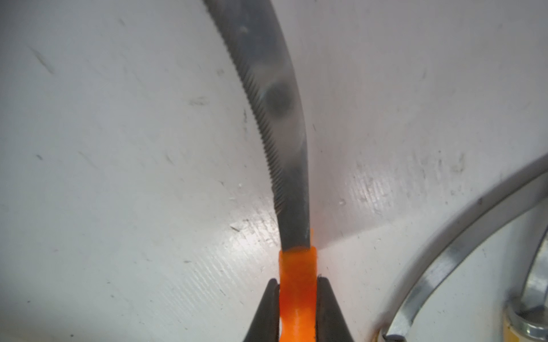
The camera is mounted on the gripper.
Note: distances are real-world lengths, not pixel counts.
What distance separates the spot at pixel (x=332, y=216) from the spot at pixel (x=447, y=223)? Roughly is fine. I get 55 mm.
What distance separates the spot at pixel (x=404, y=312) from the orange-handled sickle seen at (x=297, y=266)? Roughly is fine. I get 90 mm.
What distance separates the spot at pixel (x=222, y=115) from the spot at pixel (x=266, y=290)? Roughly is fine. I get 72 mm.
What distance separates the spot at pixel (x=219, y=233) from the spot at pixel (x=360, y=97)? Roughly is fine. I get 91 mm.
